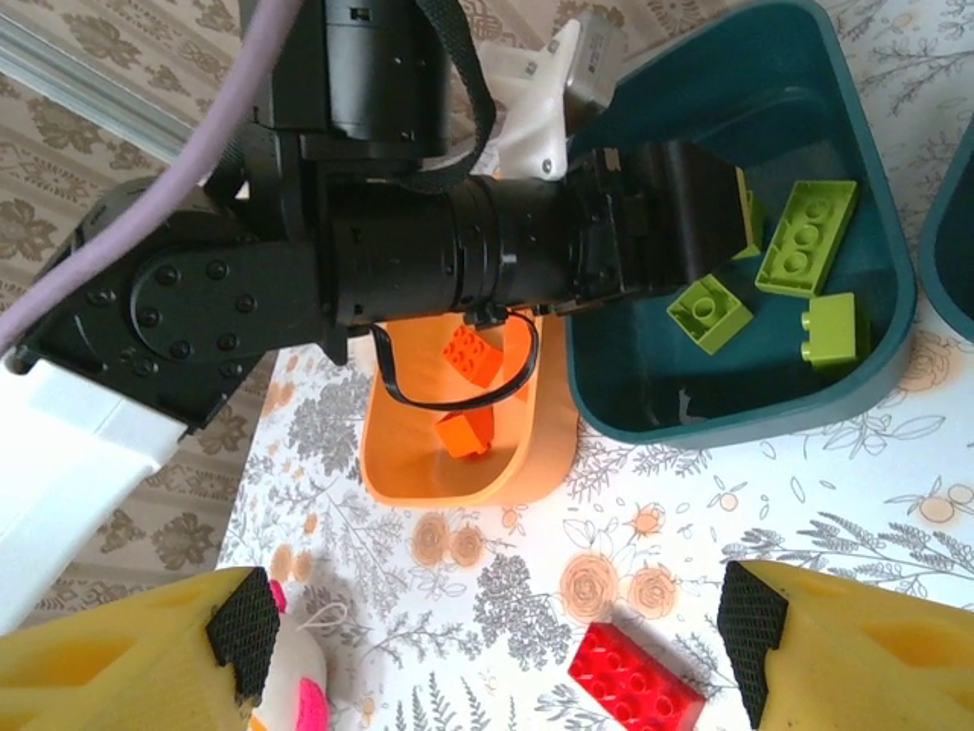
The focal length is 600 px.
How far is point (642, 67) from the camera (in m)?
0.372
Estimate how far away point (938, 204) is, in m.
0.230
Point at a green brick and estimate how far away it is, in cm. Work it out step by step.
Location: (807, 239)
Endpoints: (785, 294), (828, 182)
Size in pixels = sqrt((828 - 785)^2 + (294 - 182)^2) = 120 px
Actual size: about 6.6 cm
Distance from the camera = focal length * actual size / size in pixels = 600 * 6.6 / 120 = 33.0 cm
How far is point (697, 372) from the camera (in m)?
0.345
